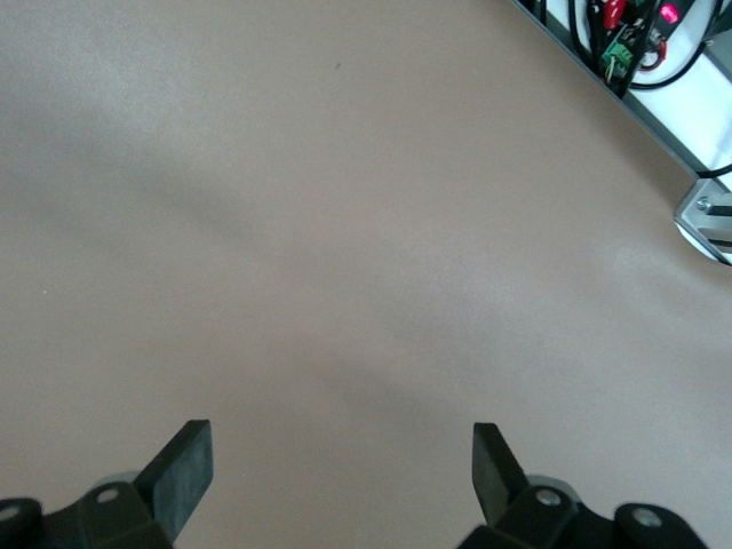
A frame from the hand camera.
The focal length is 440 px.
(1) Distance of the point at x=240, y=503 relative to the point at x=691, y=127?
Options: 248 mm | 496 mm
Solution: 496 mm
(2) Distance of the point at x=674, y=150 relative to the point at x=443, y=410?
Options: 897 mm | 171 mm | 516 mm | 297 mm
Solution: 297 mm
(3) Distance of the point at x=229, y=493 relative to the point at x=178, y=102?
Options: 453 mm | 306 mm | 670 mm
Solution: 306 mm
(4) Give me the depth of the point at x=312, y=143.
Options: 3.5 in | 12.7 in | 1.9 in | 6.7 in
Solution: 12.7 in
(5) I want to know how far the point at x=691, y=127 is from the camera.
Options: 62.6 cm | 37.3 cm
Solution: 37.3 cm
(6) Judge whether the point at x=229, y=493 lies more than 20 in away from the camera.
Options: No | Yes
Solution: No
